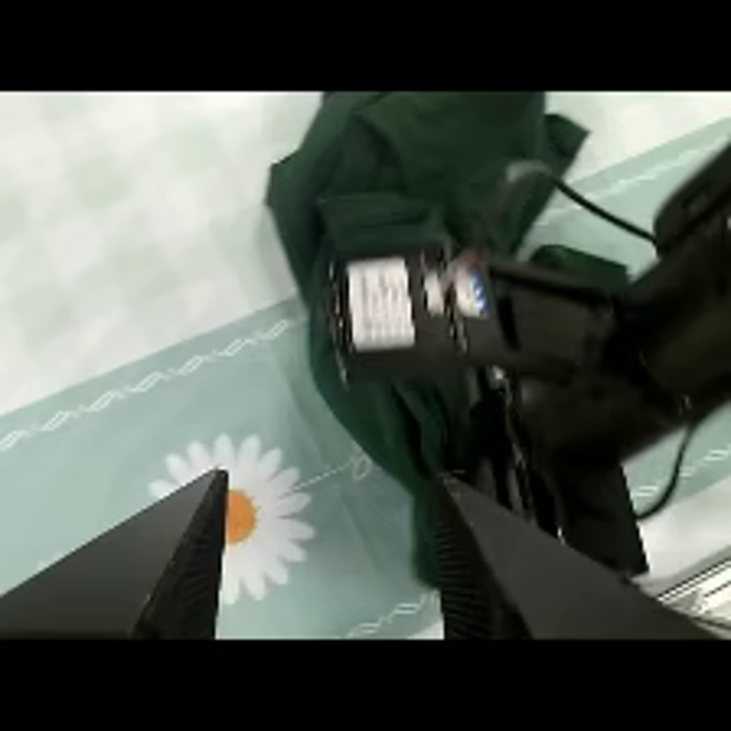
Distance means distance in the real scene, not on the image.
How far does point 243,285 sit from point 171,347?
0.231 feet

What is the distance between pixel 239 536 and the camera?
0.556 meters

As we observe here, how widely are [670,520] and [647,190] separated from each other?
268 millimetres

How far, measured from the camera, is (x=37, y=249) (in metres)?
0.568

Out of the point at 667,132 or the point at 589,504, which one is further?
the point at 667,132

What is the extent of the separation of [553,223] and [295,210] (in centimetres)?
21.3

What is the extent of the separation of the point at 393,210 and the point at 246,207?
11.5 centimetres

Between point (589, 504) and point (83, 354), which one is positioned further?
point (83, 354)

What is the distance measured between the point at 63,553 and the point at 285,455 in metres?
0.167

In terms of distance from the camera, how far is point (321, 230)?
0.576 meters

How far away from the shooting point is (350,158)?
22.06 inches

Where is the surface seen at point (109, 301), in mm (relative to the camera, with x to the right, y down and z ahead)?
(-167, -56, 569)

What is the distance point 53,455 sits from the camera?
54.7 cm

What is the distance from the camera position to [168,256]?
58.1cm

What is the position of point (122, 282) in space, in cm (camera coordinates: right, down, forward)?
(-15.9, -7.0, 57.3)

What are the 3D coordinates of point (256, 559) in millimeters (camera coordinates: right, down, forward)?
(-59, 129, 555)

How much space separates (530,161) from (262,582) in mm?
370

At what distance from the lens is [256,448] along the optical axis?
56.7 centimetres

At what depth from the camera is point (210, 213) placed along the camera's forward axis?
59.0 centimetres

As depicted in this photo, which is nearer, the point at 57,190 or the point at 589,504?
the point at 589,504

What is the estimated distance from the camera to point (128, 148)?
0.590m
